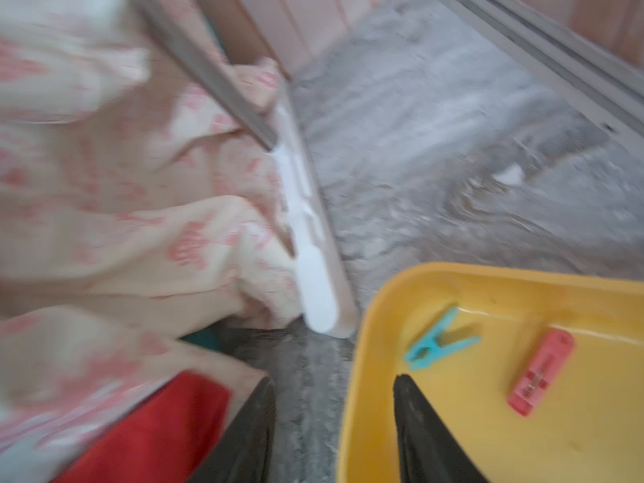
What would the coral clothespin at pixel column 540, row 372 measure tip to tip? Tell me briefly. Approximately 2.4 in.
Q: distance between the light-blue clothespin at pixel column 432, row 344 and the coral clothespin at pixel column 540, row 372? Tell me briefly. Estimated: 2.7 in.
